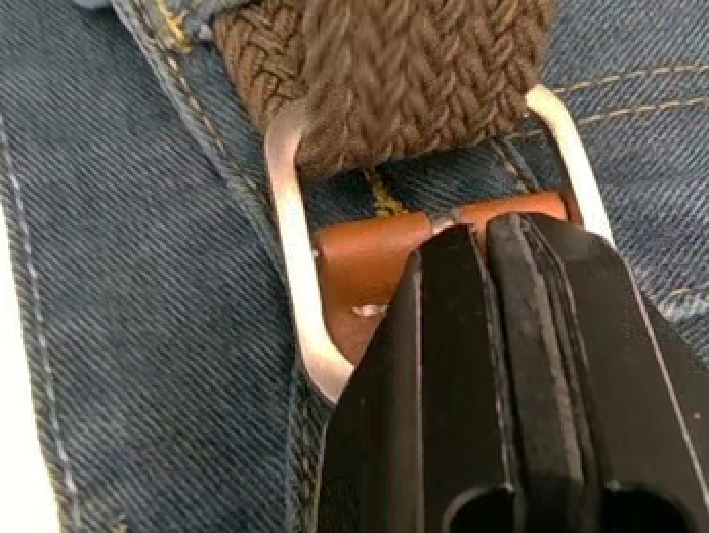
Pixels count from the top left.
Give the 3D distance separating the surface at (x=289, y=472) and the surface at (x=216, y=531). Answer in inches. The estimated distance from the surface at (x=216, y=531) to the surface at (x=289, y=472) is 0.4 inches.
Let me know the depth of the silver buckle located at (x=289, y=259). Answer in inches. Measured from the camera, the silver buckle located at (x=289, y=259) is 3.7 inches away.
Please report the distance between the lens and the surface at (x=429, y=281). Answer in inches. The surface at (x=429, y=281) lies at roughly 2.9 inches from the camera.
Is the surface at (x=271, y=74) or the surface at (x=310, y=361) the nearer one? Between the surface at (x=271, y=74) and the surface at (x=310, y=361), the one more in the foreground is the surface at (x=310, y=361).
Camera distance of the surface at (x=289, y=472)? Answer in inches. The surface at (x=289, y=472) sits 3.8 inches from the camera.
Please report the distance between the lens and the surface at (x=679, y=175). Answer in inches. Measured from the camera, the surface at (x=679, y=175) is 4.3 inches away.
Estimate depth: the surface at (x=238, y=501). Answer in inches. The surface at (x=238, y=501) sits 3.8 inches from the camera.
